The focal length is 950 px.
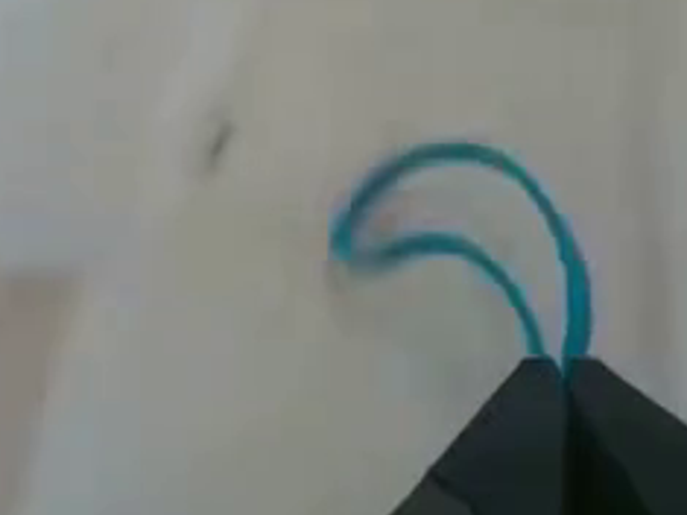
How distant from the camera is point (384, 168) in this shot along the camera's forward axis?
0.541 ft

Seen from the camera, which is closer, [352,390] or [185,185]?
[352,390]

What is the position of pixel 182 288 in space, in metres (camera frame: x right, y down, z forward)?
(-0.026, 0.005, 0.162)

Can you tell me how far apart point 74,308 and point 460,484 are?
0.346 feet

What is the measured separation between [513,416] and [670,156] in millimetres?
84

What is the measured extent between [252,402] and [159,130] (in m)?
0.058

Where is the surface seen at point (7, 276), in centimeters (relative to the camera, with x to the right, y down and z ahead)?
(-5.6, 0.3, 17.0)

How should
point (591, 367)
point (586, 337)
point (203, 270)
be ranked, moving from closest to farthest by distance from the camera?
point (591, 367) < point (586, 337) < point (203, 270)

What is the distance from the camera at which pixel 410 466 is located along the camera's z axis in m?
0.139

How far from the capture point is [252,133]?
174 millimetres

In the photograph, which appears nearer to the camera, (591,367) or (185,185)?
(591,367)

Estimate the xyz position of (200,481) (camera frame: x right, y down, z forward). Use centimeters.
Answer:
(-2.0, 3.3, 14.5)

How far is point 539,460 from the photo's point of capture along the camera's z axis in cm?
7.8

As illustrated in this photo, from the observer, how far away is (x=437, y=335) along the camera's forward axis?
14.8 cm

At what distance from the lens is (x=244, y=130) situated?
17.5 cm

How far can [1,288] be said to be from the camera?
0.556 feet

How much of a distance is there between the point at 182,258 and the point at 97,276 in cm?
1.5

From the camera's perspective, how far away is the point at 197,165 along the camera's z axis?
0.569 ft

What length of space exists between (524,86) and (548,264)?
1.43 inches

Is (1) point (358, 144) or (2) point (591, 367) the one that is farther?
(1) point (358, 144)

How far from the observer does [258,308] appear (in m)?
0.157

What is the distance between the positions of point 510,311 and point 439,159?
0.032m

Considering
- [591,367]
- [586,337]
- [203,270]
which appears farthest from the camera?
[203,270]
